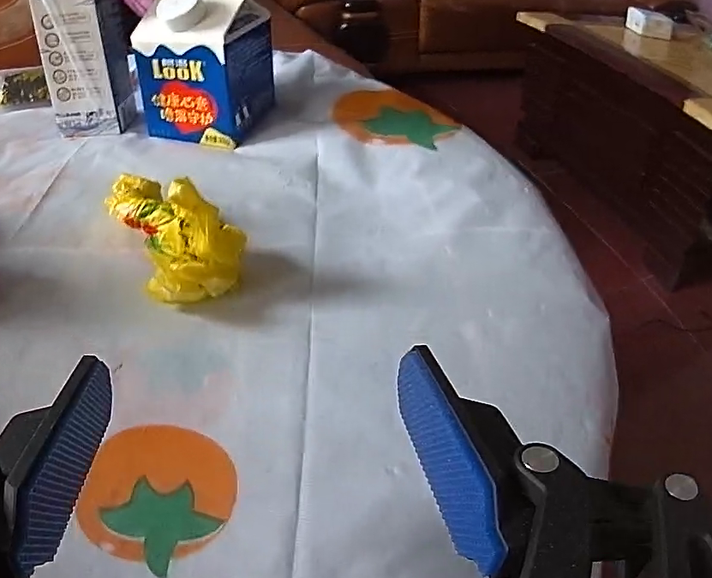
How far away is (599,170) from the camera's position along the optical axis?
4.318 ft

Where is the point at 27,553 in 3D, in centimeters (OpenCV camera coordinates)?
(-4.5, 4.1, 5.9)

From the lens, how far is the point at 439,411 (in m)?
0.096

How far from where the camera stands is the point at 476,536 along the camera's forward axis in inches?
2.94

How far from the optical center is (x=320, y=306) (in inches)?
8.56

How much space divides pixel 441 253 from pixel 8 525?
0.691 ft

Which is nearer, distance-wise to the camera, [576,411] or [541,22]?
[576,411]

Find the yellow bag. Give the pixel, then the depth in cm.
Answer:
(184, 238), 20.3 cm

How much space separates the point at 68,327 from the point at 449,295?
163mm

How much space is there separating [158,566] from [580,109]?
4.810 ft

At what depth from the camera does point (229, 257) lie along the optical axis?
0.209 metres

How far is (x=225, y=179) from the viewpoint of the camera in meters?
0.294

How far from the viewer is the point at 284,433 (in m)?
0.172

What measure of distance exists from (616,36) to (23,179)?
155.8 centimetres

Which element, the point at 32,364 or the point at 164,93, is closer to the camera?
the point at 32,364

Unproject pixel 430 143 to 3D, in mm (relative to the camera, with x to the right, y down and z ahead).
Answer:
(48, -88, 315)

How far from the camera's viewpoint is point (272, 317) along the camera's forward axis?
0.699 feet

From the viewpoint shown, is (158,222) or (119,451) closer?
(119,451)
